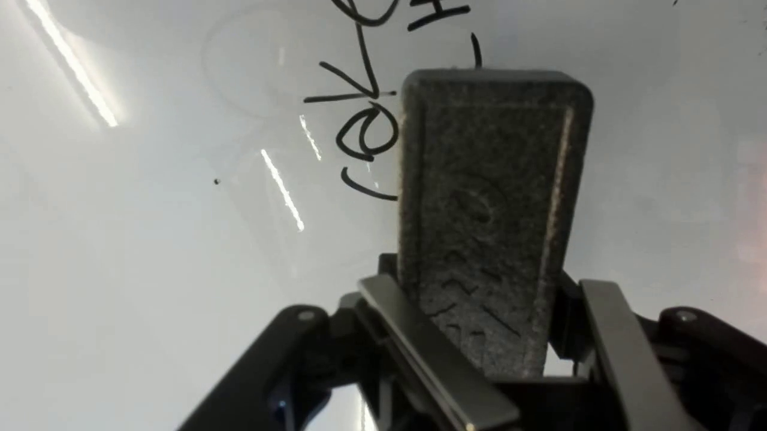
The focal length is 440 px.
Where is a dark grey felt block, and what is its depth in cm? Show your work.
Position in the image: (496, 123)
Edge pixels: (400, 220), (570, 225)
Size in the image = √((570 - 400)² + (225 - 220)²) = 170 px
Real size ≈ 4.9 cm
Depth = focal length · real size / size in the image = 440 · 4.9 / 170 = 12.7 cm
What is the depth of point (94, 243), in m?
0.23
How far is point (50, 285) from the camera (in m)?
0.25
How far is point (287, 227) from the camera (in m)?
0.23
